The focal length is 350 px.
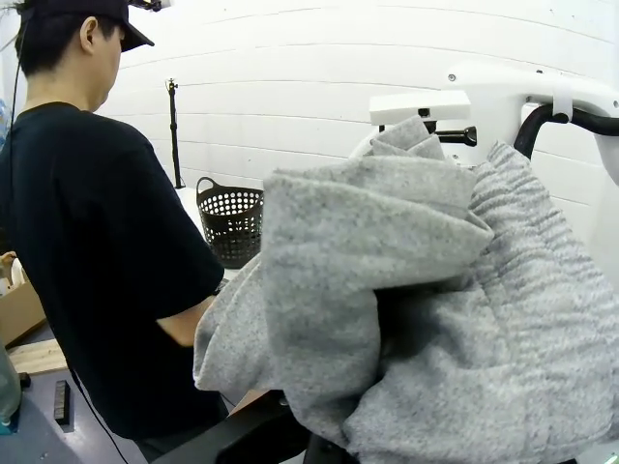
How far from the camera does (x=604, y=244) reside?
4.169 ft

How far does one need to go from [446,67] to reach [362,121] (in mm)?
482

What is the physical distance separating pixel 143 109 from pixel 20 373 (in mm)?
1945

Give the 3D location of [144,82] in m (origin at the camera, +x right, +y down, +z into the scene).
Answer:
(-1.146, -1.081, 2.103)

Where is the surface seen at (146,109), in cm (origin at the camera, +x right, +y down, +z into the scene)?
(-114.7, -90.2, 219.1)

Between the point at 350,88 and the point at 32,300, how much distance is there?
7.560 ft

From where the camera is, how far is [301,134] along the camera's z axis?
176.2cm

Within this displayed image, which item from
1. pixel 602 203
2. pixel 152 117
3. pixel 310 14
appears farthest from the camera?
pixel 152 117

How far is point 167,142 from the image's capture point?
2215 mm

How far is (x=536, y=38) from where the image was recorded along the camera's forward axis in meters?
1.12

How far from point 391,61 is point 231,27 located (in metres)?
0.92

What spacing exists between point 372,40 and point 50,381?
247.7 centimetres

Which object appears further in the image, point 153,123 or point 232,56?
point 153,123

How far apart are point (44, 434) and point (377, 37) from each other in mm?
2539

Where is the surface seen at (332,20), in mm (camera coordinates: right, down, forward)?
(118, -1048, 1471)

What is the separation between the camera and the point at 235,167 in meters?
2.02

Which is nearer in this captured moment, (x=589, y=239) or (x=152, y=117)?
(x=589, y=239)

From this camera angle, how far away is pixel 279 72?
1686mm

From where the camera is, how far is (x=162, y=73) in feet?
6.58

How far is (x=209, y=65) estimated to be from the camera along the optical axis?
184.2cm

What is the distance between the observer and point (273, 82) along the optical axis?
1720 mm

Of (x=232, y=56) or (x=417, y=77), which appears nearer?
(x=417, y=77)

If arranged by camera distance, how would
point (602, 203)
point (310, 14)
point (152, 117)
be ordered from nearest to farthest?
point (602, 203), point (310, 14), point (152, 117)
